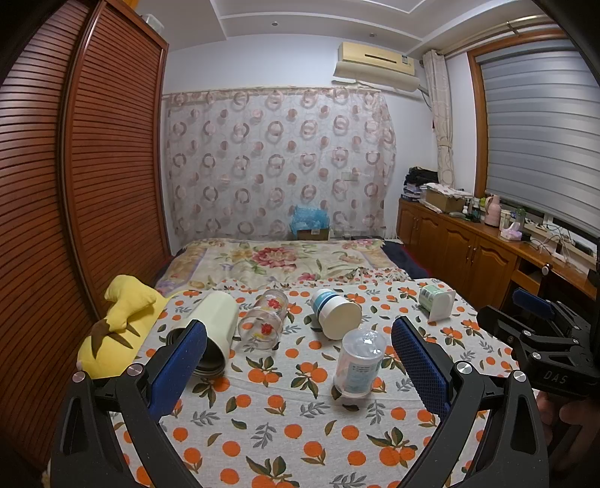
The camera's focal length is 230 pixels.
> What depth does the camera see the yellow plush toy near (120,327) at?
That's 17.3 inches.
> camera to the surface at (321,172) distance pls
The depth is 84.6 inches.
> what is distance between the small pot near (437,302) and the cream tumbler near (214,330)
About 15.6 inches apart.
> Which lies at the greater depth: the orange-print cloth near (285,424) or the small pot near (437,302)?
the small pot
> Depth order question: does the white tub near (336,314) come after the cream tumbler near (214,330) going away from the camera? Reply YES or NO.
YES
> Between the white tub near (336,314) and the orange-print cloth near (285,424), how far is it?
Close to 7.3 inches.
